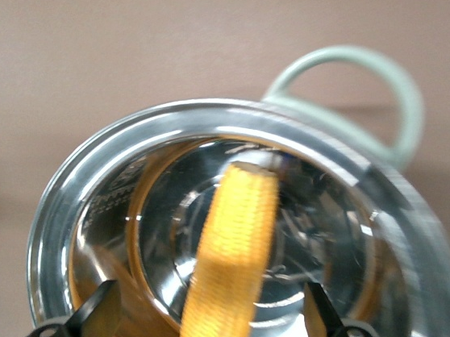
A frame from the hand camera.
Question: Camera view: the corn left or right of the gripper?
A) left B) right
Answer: B

